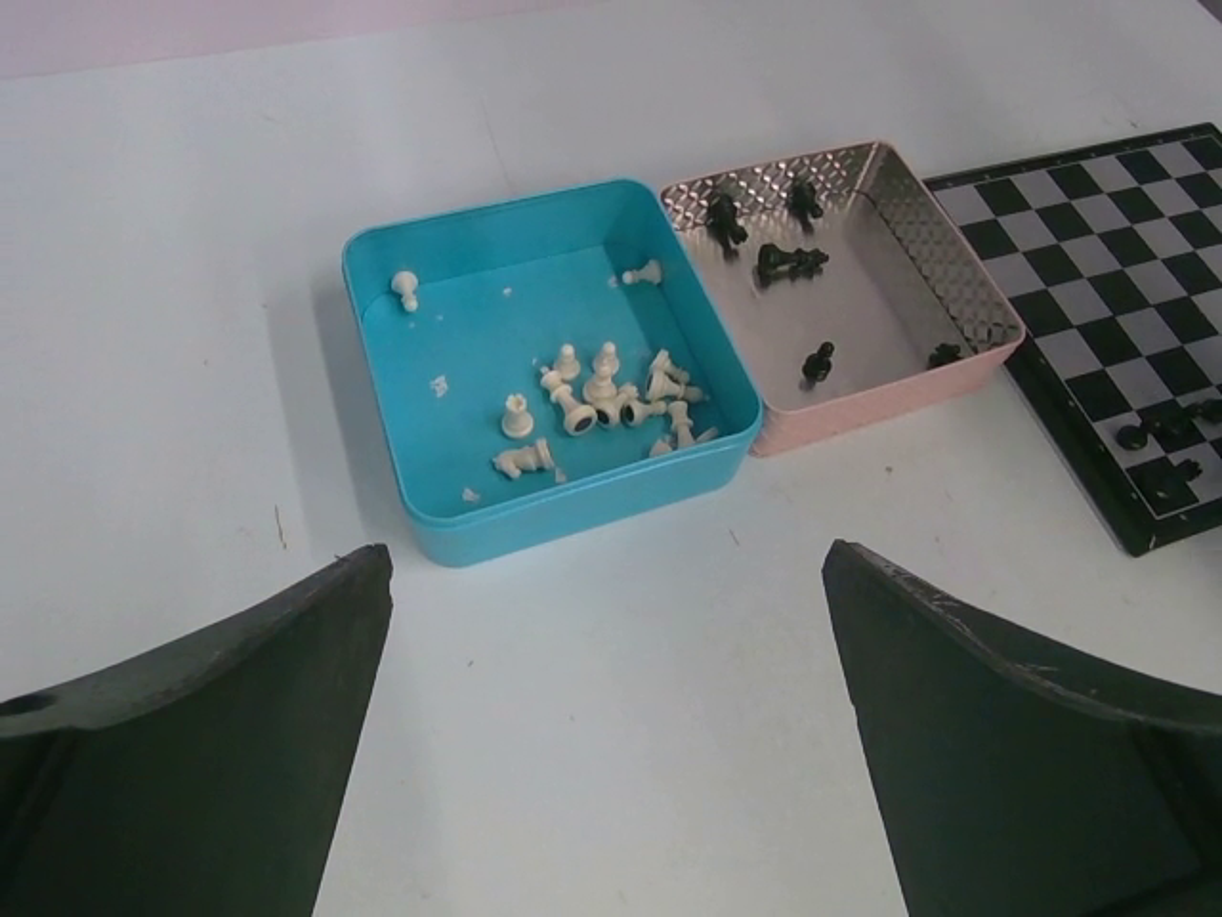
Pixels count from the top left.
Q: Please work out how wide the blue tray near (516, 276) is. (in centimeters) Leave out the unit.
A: 19.5
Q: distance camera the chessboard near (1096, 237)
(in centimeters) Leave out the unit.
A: 50.9
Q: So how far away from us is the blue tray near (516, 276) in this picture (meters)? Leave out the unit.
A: 0.468
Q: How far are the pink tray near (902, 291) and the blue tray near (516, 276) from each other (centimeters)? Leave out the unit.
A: 25.1
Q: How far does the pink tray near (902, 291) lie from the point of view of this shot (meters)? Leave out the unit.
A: 0.488
